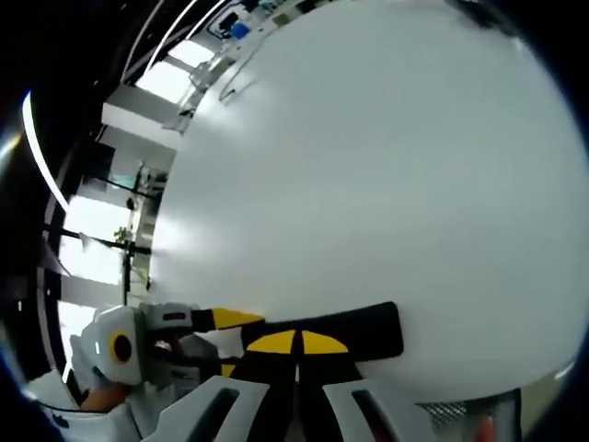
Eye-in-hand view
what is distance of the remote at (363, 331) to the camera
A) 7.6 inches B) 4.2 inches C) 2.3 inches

B) 4.2 inches

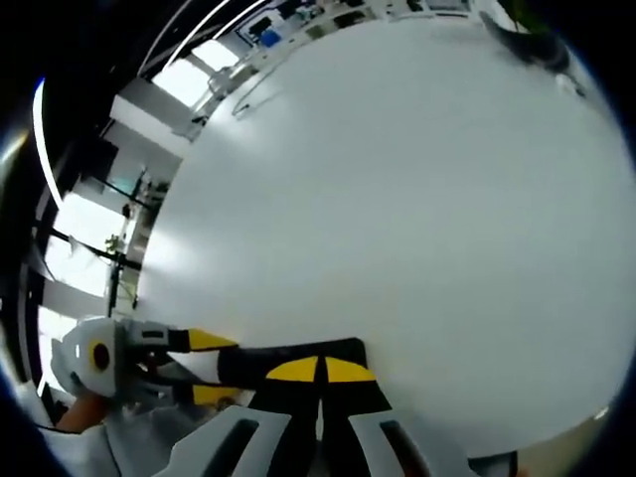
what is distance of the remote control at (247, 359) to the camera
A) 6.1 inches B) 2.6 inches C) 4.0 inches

A) 6.1 inches

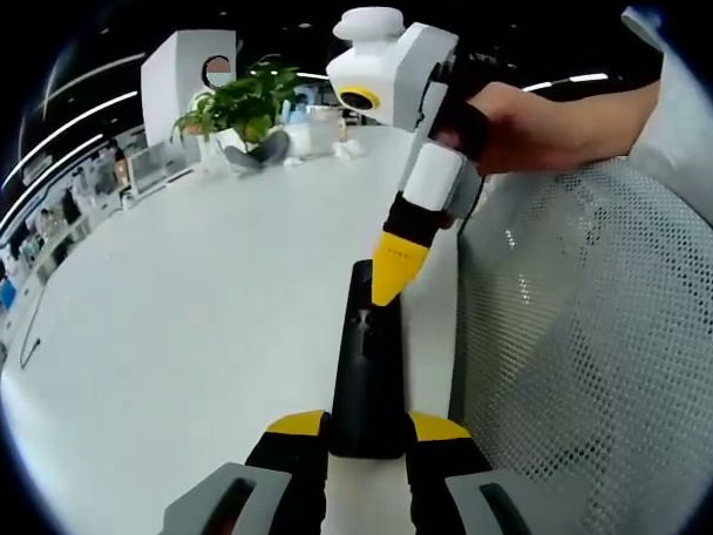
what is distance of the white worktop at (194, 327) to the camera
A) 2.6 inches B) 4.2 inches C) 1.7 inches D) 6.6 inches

D) 6.6 inches

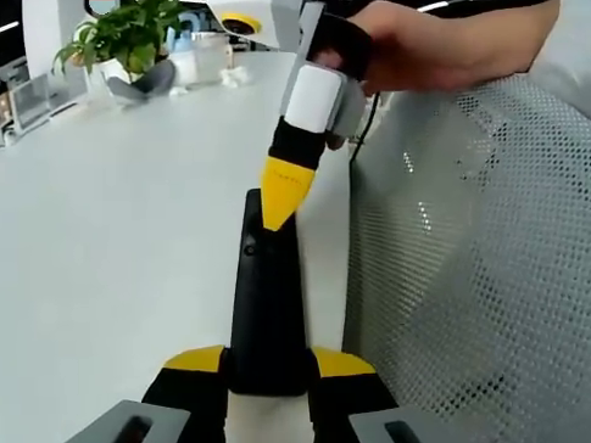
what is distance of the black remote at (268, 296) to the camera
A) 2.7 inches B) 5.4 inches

B) 5.4 inches

